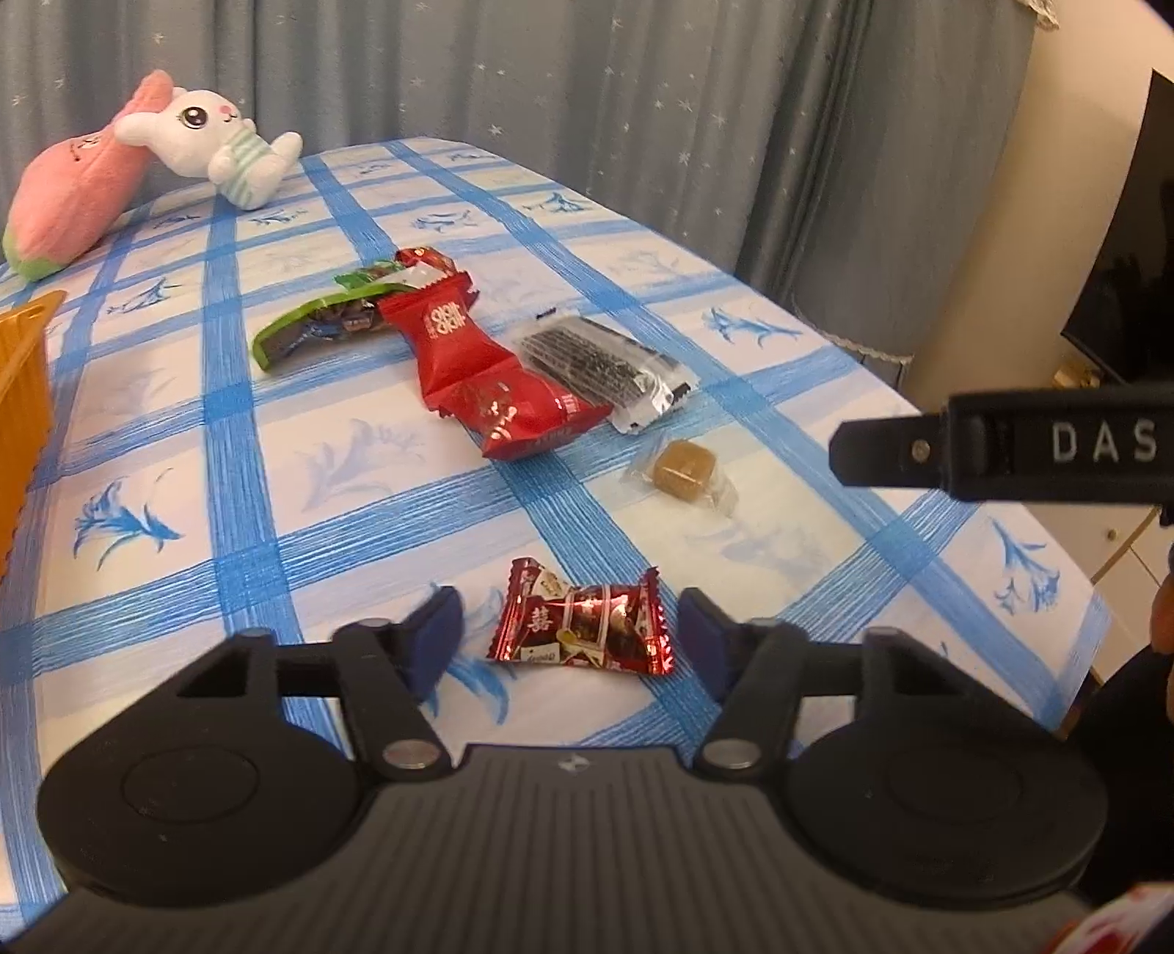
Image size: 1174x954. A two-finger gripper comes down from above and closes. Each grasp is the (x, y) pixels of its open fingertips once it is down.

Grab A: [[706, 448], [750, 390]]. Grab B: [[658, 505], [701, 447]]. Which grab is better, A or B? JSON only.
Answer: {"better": "B", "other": "misses"}

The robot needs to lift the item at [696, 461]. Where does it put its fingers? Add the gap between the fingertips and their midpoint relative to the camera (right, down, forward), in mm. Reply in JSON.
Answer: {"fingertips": [[656, 522], [712, 440]], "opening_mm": 59, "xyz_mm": [47, 5, 220]}

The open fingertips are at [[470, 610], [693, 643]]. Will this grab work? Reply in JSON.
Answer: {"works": true}

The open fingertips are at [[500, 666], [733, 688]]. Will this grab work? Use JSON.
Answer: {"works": false, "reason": "slips"}

